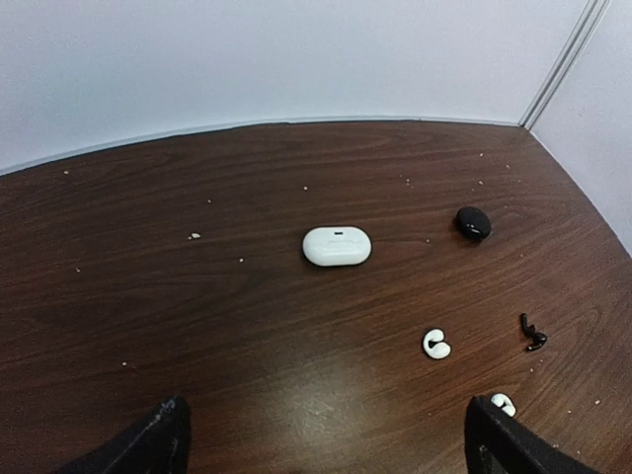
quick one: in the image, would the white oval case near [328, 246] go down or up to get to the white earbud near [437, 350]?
down
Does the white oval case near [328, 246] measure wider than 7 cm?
No.
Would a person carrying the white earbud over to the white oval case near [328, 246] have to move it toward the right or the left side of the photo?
left
